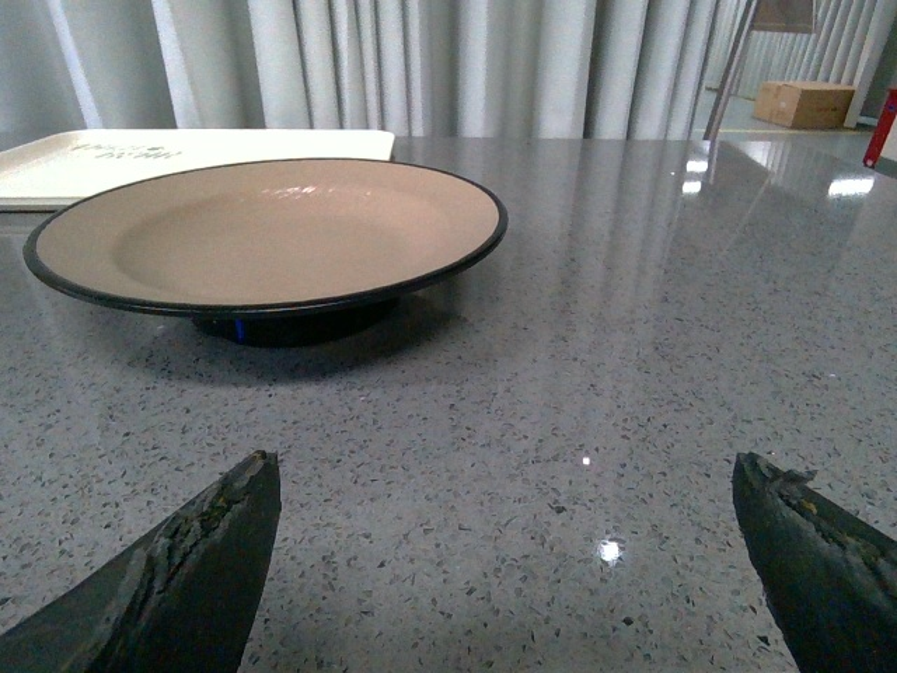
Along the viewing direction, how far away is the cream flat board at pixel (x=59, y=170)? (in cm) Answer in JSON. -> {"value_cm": 54.1}
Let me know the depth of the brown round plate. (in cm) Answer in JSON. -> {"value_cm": 33.9}
